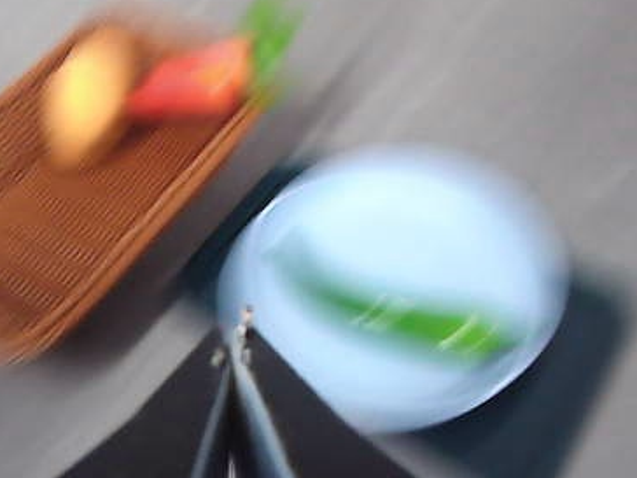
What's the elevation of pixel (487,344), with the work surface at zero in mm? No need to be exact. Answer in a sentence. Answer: Measured up from the work surface, pixel (487,344) is at 26 mm.
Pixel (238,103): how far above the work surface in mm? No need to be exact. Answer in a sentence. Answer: Relative to the work surface, the height of pixel (238,103) is 59 mm.
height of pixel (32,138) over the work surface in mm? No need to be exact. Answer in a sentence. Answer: Pixel (32,138) is 31 mm above the work surface.
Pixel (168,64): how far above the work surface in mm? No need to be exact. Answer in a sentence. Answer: Relative to the work surface, the height of pixel (168,64) is 62 mm.
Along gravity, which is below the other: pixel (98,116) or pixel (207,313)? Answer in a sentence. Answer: Of pixel (98,116) and pixel (207,313), pixel (207,313) is lower.
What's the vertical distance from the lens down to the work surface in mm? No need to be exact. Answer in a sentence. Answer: The lens's height over the work surface is 448 mm.
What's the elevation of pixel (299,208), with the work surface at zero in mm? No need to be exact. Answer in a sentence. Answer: Measured up from the work surface, pixel (299,208) is at 21 mm.
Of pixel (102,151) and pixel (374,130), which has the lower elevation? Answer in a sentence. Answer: The one that's lower is pixel (374,130).
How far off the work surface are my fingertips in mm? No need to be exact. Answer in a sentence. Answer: To bring its tips level with the work surface, the hand must descend 336 mm.
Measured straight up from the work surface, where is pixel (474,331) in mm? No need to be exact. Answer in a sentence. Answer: Measured up from the work surface, pixel (474,331) is at 23 mm.
